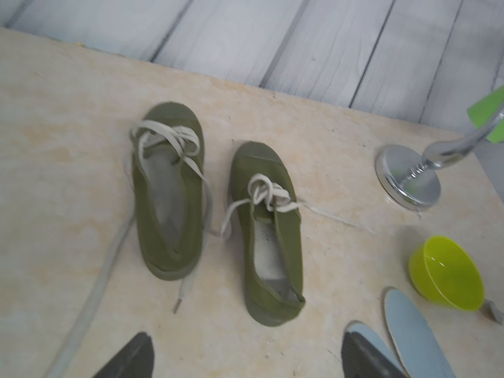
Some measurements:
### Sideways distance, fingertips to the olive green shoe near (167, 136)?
Relative to the jaws, the side-to-side position of the olive green shoe near (167, 136) is 3.2 in left.

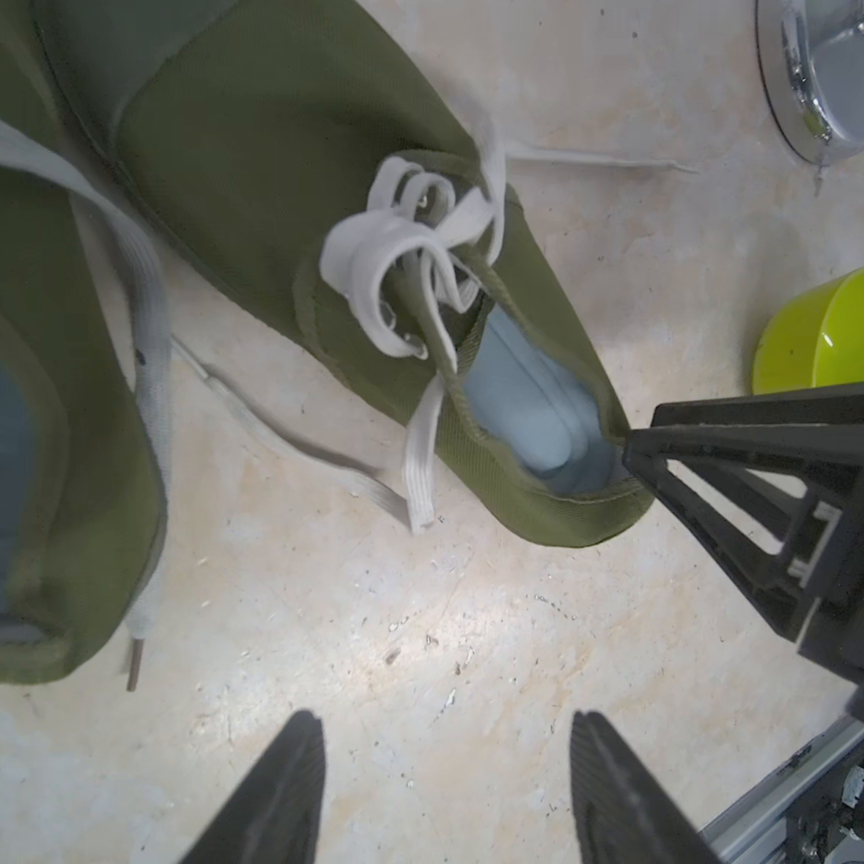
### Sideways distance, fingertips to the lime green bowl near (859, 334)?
Relative to the jaws, the side-to-side position of the lime green bowl near (859, 334) is 11.1 in right.

